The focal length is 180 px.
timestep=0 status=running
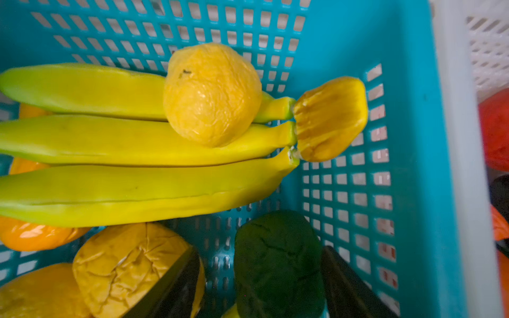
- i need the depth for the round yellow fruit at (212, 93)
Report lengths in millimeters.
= 83
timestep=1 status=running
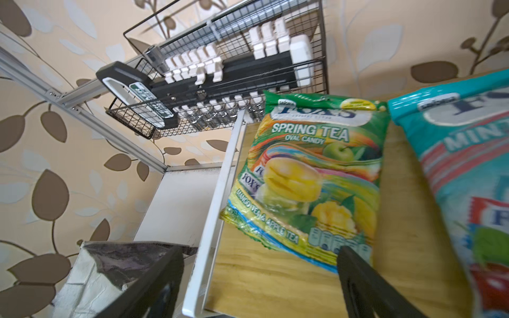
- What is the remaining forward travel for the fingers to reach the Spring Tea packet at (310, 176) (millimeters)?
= 57
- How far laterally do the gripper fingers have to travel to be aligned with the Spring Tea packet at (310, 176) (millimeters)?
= 41 right
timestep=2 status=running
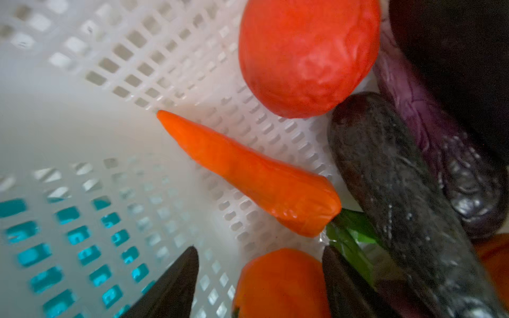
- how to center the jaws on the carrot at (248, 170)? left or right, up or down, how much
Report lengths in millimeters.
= 7 left, 27 up
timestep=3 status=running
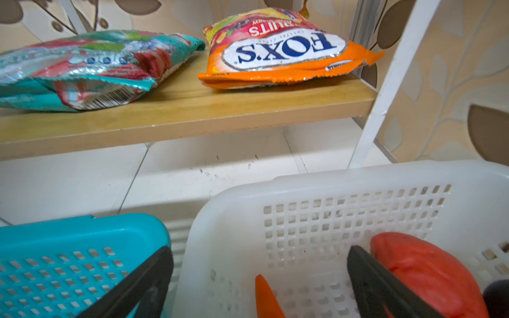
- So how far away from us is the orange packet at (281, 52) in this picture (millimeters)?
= 136
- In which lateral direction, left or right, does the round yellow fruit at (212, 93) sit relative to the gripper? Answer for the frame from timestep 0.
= left
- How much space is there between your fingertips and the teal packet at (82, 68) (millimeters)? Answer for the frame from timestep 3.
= 139
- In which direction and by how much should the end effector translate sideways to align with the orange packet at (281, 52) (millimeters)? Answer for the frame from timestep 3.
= 18 right
